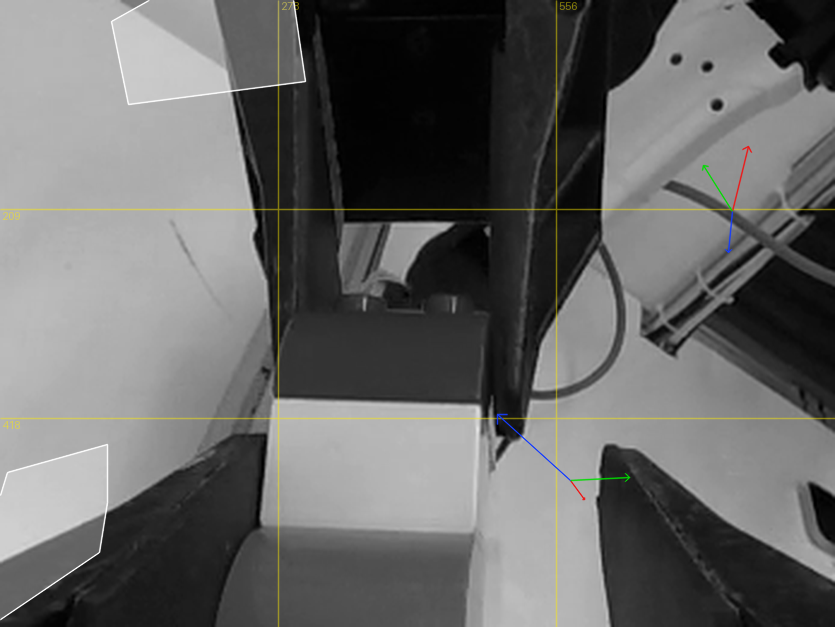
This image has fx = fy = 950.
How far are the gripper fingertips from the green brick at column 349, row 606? 1.4 inches
